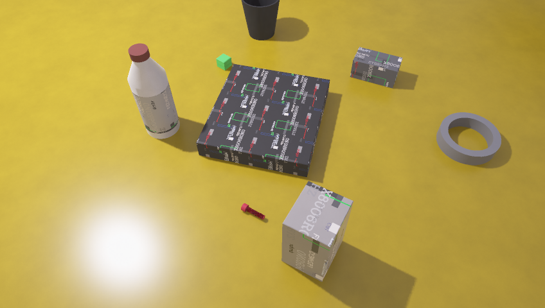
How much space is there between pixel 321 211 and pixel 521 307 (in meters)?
0.31

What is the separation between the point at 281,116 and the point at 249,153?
0.10 m

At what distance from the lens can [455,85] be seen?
32.87 inches

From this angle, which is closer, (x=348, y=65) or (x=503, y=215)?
(x=503, y=215)

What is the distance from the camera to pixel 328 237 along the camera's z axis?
0.51 m

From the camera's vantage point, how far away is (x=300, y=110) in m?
0.75

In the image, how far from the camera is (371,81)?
33.00 inches

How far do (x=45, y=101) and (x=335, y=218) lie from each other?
2.080ft

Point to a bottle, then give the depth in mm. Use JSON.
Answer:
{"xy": [152, 94], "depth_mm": 669}

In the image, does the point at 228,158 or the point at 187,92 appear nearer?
the point at 228,158

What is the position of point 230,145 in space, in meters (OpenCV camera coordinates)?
(-0.071, -0.014, 0.697)

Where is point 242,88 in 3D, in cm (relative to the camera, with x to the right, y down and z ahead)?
(-5.7, -12.5, 78.3)

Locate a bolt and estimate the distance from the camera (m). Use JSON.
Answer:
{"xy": [252, 211], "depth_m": 0.650}

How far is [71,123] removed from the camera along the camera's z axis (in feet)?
2.56

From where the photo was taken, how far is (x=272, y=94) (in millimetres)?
772

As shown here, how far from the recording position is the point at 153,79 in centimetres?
65.6

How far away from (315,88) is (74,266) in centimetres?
50.2

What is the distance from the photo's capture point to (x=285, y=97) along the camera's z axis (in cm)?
76.6

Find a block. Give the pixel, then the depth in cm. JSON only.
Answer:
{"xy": [223, 61], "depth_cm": 85.1}

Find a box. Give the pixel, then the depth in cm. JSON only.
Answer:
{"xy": [315, 230], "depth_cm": 51.1}

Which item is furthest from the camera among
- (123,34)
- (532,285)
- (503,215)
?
(123,34)
